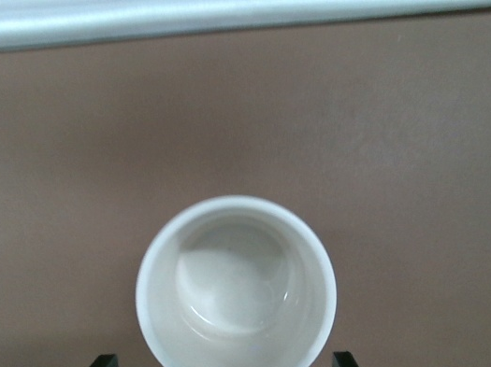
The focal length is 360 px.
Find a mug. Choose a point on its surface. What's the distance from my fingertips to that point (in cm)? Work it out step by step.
Where the fingertips would meet: at (226, 357), depth: about 16.4 cm
Mug: at (236, 296), depth: about 25.5 cm
Ahead = object depth - fingertip depth = 25.5 - 16.4 = 9.1 cm
Right of the fingertips: about 0.1 cm
Down from the fingertips: about -1.0 cm
Total distance = sqrt(ahead^2 + right^2 + down^2) = sqrt(9.1^2 + 0.1^2 + (-1.0)^2) = 9.2 cm
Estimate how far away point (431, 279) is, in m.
0.26
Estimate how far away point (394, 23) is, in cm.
26.8
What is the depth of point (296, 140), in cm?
26.3
